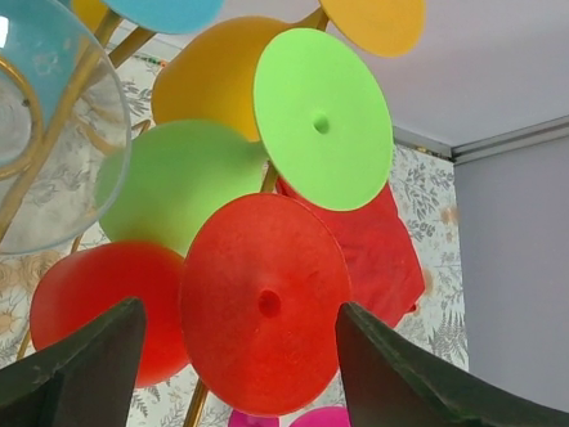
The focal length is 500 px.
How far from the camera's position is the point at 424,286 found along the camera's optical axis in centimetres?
77.7

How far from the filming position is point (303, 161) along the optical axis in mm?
192

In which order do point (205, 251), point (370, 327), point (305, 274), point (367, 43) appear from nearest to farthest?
point (370, 327), point (205, 251), point (305, 274), point (367, 43)

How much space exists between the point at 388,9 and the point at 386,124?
0.059m

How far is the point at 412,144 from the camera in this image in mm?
910

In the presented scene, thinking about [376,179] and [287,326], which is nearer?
[287,326]

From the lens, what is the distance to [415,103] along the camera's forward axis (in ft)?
2.599

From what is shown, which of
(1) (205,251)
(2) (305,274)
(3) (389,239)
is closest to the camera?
(1) (205,251)

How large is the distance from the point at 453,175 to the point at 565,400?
0.448 meters

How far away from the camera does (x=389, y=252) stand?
727mm

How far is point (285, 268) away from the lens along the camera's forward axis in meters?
0.174

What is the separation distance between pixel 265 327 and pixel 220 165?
4.16 inches

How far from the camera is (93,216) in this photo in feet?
0.399

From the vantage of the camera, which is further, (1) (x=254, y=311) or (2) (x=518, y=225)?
(2) (x=518, y=225)

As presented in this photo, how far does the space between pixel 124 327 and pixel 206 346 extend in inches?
1.40

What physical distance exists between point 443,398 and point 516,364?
0.931 metres

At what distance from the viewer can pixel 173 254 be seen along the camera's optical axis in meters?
0.245

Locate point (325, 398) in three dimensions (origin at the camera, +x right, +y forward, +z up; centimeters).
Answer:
(5.2, 64.1, -24.0)

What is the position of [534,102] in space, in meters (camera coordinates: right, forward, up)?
(0.386, 0.812, 0.171)

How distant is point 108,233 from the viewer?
26.1 centimetres

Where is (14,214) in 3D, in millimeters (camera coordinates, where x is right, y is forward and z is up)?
(-64, 115, 0)

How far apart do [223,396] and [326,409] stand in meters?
0.359

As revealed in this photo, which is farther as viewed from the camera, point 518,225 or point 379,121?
point 518,225
